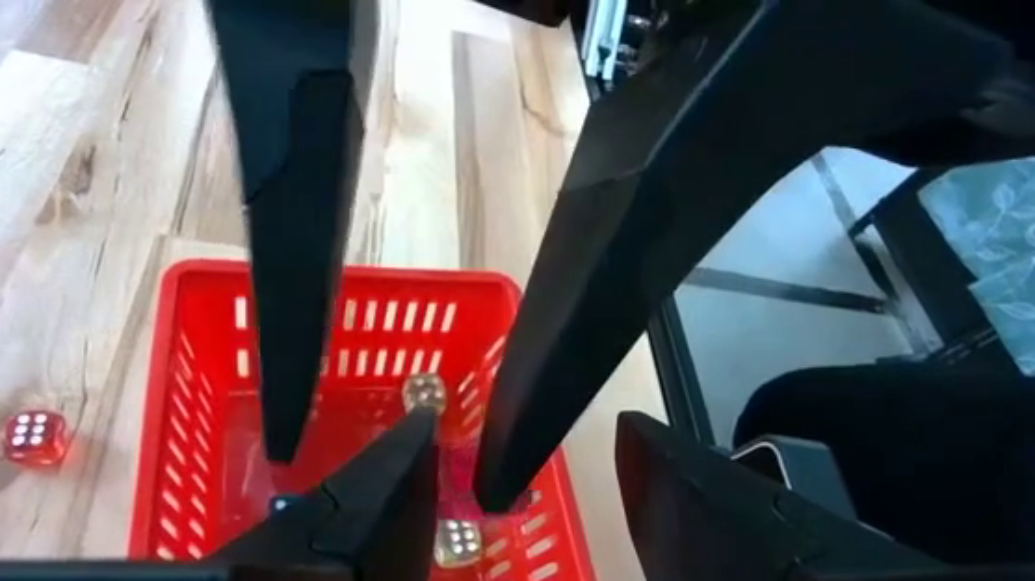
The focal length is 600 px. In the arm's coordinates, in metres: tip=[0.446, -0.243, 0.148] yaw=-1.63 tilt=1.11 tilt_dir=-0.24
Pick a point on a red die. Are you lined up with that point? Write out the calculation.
Red die: at (32, 438)
Going straight down, the gripper lands at: (527, 443)
Gap right in the picture: about -0.117 m
Gap up in the picture: about 0.041 m
Picture right, in the arm's axes = (cos(yaw), sin(yaw)) = (cos(-1.63), sin(-1.63)) = (-0.059, -0.998)
Picture up, in the arm's axes = (-sin(yaw), cos(yaw)) = (0.998, -0.059)
Move = gap right * picture right + gap up * picture up = -0.117 * (-0.059, -0.998) + 0.041 * (0.998, -0.059) = (0.048, 0.114) m
Target = tip + move = (0.446, -0.243) + (0.048, 0.114) = (0.494, -0.129) m
Distance to move = sqrt(0.048^2 + 0.114^2) = 0.124 m
Lined up (within 0.02 m)? 0.124 >= 0.02, so no
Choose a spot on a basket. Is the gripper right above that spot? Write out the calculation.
Basket: at (420, 322)
Going straight down, the gripper lands at: (527, 443)
Gap right in the picture: about -0.006 m
Gap up in the picture: about 0.092 m
Picture right, in the arm's axes = (cos(yaw), sin(yaw)) = (cos(-1.63), sin(-1.63)) = (-0.059, -0.998)
Picture up, in the arm's axes = (-sin(yaw), cos(yaw)) = (0.998, -0.059)
Move = gap right * picture right + gap up * picture up = -0.006 * (-0.059, -0.998) + 0.092 * (0.998, -0.059) = (0.092, 0.001) m
Target = tip + move = (0.446, -0.243) + (0.092, 0.001) = (0.538, -0.242) m
Distance to move = sqrt(0.092^2 + 0.001^2) = 0.092 m
Lined up (within 0.02 m)? 0.092 >= 0.02, so no
